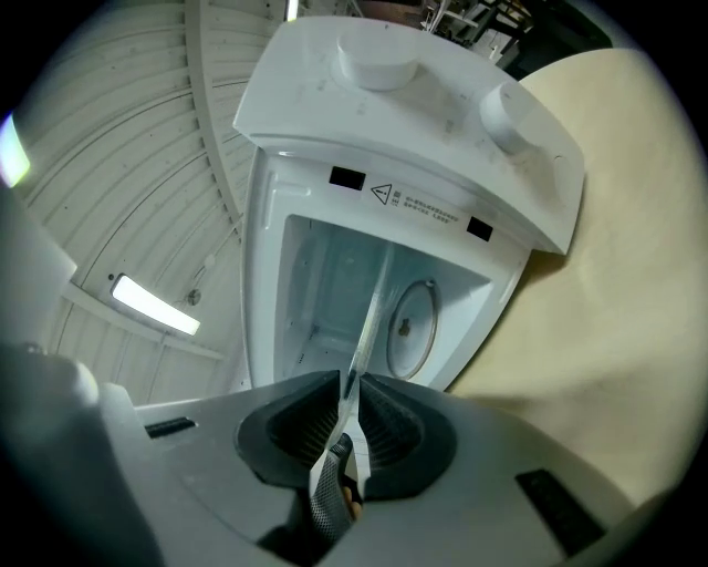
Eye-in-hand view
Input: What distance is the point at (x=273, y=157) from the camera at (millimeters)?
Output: 90mm, roughly.
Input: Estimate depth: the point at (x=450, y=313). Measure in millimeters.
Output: Approximately 179mm.
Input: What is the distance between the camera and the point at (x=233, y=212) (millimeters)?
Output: The camera is 2073mm from the point at (x=233, y=212).
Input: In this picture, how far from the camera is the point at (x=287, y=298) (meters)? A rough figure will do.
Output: Maybe 0.15m.
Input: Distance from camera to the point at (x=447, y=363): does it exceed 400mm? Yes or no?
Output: no
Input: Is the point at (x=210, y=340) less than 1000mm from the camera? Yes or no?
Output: no
